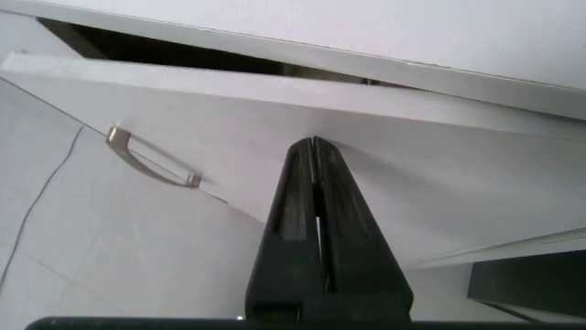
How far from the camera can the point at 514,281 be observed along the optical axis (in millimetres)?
602

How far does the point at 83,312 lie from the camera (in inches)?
38.19

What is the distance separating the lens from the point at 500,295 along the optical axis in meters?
0.635

